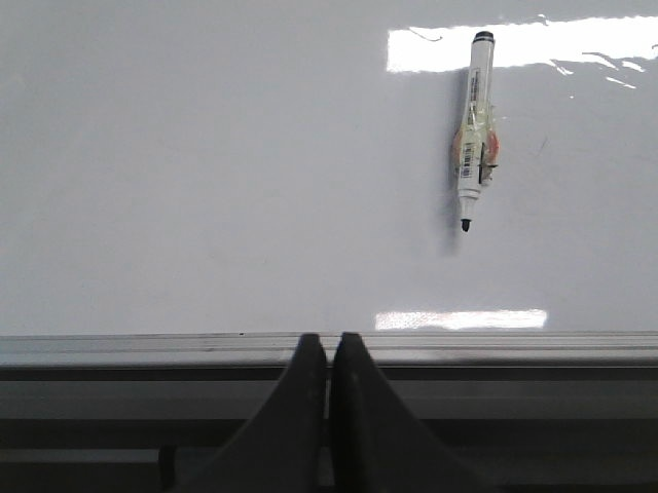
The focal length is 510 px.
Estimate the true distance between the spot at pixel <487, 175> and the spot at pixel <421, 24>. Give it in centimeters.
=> approx. 12.4 cm
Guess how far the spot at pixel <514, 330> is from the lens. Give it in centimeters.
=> approx. 32.0 cm
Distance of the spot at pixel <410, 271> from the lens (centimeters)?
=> approx. 32.9 cm
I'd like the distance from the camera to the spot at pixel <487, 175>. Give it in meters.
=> approx. 0.338 m
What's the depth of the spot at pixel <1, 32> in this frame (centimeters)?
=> approx. 37.4 cm
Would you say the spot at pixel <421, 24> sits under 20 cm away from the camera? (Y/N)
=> N
